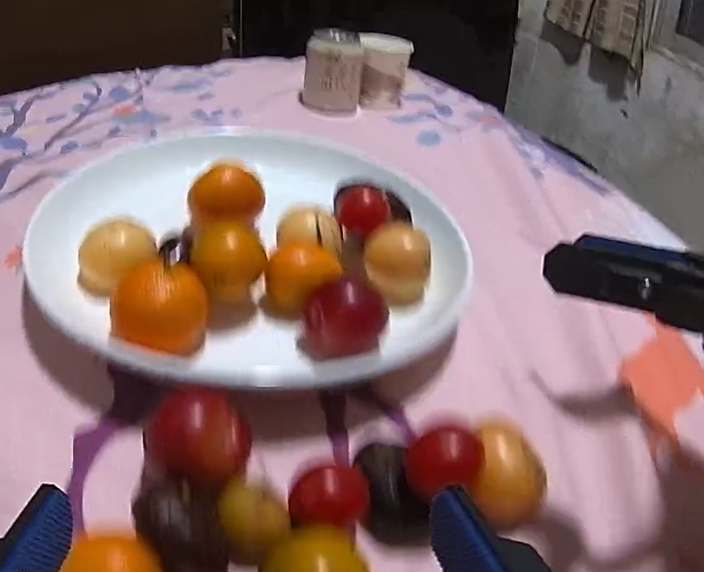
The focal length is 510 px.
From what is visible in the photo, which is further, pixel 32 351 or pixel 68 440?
pixel 32 351

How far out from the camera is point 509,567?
0.263 ft

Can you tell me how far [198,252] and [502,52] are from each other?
1801 mm

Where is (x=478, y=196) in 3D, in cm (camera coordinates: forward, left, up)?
(44.6, -11.5, 8.1)

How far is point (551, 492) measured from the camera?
213 mm

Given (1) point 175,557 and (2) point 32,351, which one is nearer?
(1) point 175,557

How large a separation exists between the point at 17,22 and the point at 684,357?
56.87 inches

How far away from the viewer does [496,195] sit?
17.87 inches

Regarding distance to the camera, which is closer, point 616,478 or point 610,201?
point 616,478

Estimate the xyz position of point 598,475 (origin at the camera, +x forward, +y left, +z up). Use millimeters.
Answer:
(223, -128, -88)

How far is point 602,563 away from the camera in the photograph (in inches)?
7.28

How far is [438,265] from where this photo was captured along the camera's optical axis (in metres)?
0.31

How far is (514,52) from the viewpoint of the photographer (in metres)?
1.77

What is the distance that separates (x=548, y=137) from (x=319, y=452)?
1.82 metres

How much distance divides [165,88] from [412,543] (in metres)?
0.56

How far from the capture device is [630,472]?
0.726 feet

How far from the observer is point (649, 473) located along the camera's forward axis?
8.70 inches

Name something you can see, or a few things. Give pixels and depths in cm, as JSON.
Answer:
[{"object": "white plate", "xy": [58, 209], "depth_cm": 27.3}]
